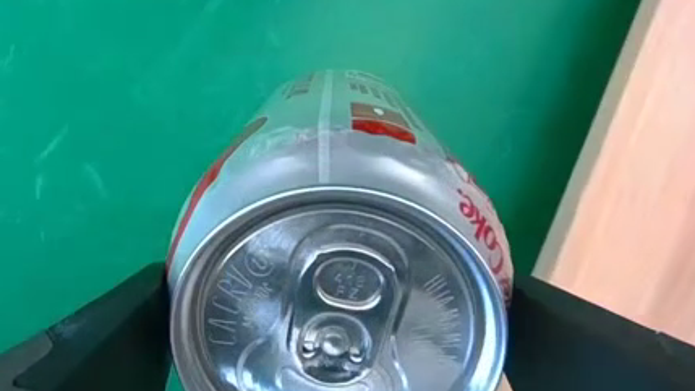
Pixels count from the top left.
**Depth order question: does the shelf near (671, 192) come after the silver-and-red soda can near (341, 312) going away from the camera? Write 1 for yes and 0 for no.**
1

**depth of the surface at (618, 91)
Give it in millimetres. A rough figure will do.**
~206 millimeters

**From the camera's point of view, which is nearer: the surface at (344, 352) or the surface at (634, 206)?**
The surface at (344, 352)

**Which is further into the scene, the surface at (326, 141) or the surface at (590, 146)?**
The surface at (590, 146)

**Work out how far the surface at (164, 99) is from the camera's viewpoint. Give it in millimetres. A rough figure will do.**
~210 millimeters

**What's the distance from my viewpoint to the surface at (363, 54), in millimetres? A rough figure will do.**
~225 millimeters

